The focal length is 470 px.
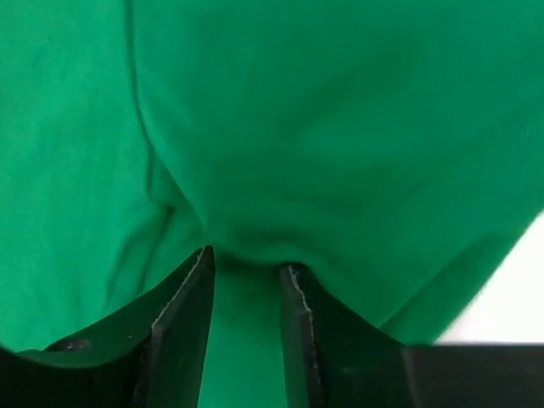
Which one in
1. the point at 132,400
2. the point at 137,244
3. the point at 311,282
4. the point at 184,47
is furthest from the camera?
the point at 137,244

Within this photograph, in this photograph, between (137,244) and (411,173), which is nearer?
(411,173)

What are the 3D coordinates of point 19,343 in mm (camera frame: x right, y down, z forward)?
(-106, 59, 195)

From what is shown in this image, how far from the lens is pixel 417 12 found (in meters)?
0.116

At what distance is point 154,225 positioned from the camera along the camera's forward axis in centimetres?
15.9

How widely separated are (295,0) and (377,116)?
0.038m

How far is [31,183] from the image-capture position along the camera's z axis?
17.2 cm

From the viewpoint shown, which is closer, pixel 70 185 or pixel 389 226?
pixel 389 226

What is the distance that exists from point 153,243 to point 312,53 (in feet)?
0.270

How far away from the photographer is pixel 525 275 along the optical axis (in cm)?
12.8

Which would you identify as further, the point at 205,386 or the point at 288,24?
the point at 205,386

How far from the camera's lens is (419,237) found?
0.130 meters

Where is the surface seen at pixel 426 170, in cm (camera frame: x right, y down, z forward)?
(4.1, -0.9, 12.5)

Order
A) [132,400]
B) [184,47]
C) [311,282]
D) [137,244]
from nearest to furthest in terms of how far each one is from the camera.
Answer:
1. [132,400]
2. [311,282]
3. [184,47]
4. [137,244]

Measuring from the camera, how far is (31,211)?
0.175 m

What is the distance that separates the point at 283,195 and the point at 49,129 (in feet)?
0.288

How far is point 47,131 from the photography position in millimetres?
163

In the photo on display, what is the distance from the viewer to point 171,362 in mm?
83

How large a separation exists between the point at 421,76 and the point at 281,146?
0.136 feet

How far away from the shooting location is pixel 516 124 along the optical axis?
11.8 centimetres

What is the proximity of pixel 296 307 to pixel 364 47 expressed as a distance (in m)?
0.069

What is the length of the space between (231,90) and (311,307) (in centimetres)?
7.0

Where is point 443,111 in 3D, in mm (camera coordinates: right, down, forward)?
(44, -24, 121)
